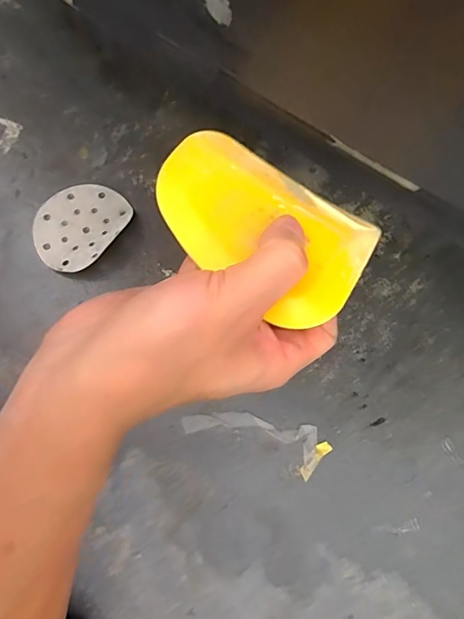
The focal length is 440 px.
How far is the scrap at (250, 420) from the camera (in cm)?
58.3
